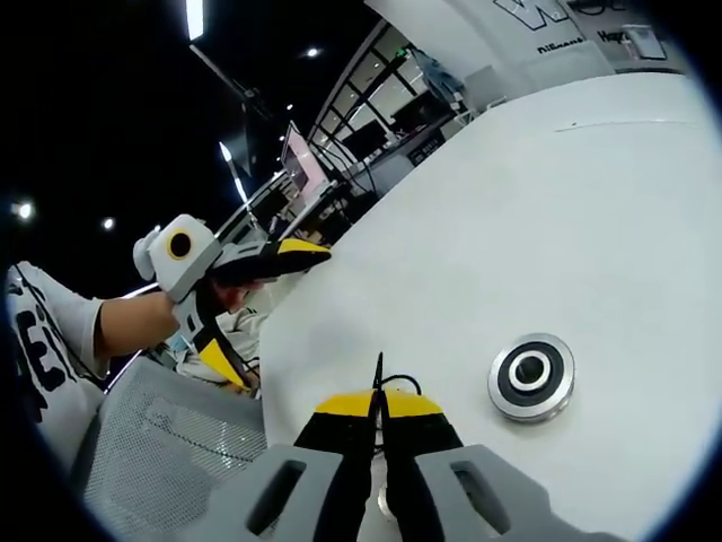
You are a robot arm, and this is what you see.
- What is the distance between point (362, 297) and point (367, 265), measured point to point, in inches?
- Between point (362, 297) and point (367, 265), the distance is 3 in.
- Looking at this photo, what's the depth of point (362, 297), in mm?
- Point (362, 297) sits 283 mm from the camera.
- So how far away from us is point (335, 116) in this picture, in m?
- The camera sees point (335, 116) at a depth of 3.67 m.
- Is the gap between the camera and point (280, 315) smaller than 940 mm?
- Yes
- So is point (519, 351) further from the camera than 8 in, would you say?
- No
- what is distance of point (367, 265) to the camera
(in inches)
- The camera sees point (367, 265) at a depth of 14 in.
